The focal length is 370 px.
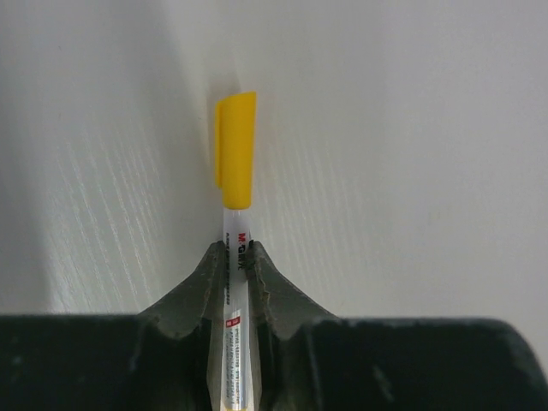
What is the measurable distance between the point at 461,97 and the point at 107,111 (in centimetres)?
15.5

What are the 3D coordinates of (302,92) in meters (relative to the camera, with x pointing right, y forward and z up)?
(0.011, 0.150, 0.045)

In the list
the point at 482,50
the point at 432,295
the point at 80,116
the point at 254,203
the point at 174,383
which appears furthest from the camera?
the point at 432,295

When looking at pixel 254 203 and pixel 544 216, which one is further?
pixel 544 216

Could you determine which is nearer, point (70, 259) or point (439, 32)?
point (70, 259)

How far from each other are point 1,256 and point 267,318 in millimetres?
107

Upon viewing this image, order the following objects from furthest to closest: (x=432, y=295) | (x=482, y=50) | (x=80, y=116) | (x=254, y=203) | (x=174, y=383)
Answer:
(x=432, y=295) > (x=482, y=50) > (x=254, y=203) > (x=80, y=116) > (x=174, y=383)

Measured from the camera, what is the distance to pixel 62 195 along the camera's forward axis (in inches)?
4.95

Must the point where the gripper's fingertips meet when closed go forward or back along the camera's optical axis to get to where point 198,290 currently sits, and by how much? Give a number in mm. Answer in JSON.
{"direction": "back", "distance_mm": 57}

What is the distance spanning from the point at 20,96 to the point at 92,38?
0.03m

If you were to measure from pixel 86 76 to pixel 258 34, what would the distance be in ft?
0.21

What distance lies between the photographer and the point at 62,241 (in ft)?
0.42

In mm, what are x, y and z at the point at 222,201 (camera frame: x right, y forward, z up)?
(-21, 146, 2)

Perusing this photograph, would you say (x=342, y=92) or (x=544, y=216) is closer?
(x=342, y=92)

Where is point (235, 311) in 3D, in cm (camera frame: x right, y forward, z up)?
(-1.6, 14.8, -4.2)

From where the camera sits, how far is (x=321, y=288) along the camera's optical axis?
6.82 inches

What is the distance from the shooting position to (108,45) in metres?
0.12

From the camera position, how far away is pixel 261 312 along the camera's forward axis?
80 mm

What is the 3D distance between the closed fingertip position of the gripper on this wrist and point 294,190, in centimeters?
3.5

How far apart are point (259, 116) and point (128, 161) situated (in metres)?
0.05

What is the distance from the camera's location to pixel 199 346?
0.07 m

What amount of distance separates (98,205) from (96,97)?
0.04m

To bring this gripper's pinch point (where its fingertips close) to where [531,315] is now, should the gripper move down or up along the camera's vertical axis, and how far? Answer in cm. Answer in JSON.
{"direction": "down", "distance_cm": 4.7}

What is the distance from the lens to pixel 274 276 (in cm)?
10.5

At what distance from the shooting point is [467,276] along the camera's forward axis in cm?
20.5

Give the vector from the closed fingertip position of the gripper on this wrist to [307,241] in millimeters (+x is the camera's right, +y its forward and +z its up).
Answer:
(30, 17, 1)

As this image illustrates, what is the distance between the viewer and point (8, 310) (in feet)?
0.42
